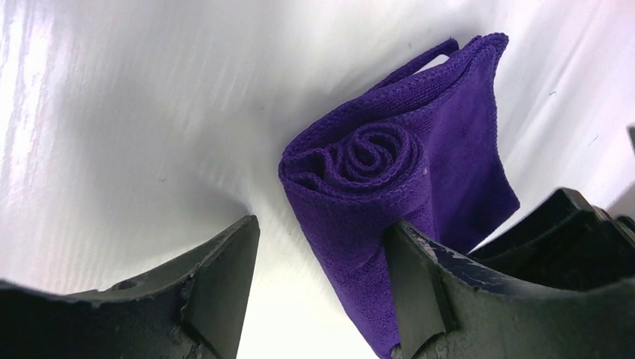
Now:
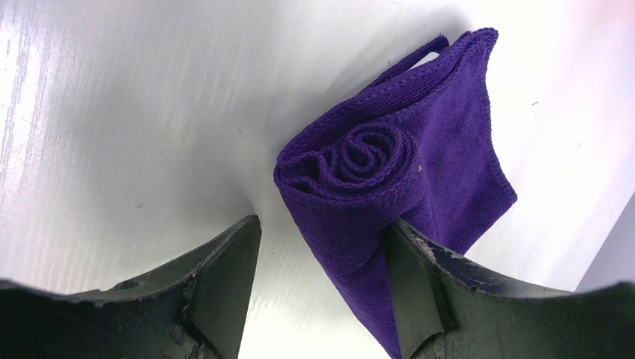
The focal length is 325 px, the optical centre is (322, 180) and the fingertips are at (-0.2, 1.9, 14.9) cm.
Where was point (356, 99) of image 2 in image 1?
[363, 99]
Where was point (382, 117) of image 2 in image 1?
[389, 118]
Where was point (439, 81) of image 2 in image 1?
[448, 85]
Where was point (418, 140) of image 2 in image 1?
[425, 142]
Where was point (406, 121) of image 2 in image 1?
[413, 124]
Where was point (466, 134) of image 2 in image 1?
[471, 139]
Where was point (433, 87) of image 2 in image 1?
[441, 90]
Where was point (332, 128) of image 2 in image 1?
[339, 126]
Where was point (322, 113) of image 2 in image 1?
[329, 110]
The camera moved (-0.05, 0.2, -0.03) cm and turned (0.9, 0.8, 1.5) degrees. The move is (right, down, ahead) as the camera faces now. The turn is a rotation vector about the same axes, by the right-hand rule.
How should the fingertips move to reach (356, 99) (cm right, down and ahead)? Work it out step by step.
Same point in image 1: (363, 99)
Lens distortion: small
With the camera's turn undone = (363, 99) rotated by (-0.9, -0.8, -1.5) degrees = (356, 104)
Disparity in y = 104 - 99 = 5 px, too small to triangulate
Estimated depth ~ 14.3 cm
Right of the camera = (x - centre x) * depth / focal length = (356 - 322) * 14.3 / 325 = 1.5 cm
Down from the camera = (y - centre y) * depth / focal length = (99 - 180) * 14.3 / 325 = -3.6 cm
From the fingertips = (right, down, depth) - fingertips = (1.5, -3.6, 14.3) - (-0.2, 1.9, 14.9) = (1.7, -5.5, -0.6) cm
Between the fingers? no
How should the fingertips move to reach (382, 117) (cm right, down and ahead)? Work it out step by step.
Same point in image 1: (389, 118)
Lens distortion: small
With the camera's turn undone = (389, 118) rotated by (-0.9, -0.8, -1.5) degrees = (383, 122)
Disparity in y = 122 - 117 = 5 px, too small to triangulate
Estimated depth ~ 15.1 cm
Right of the camera = (x - centre x) * depth / focal length = (382 - 322) * 15.1 / 325 = 2.8 cm
Down from the camera = (y - centre y) * depth / focal length = (117 - 180) * 15.1 / 325 = -2.9 cm
From the fingertips = (right, down, depth) - fingertips = (2.8, -2.9, 15.1) - (-0.2, 1.9, 14.9) = (3.0, -4.8, 0.2) cm
Between the fingers? no
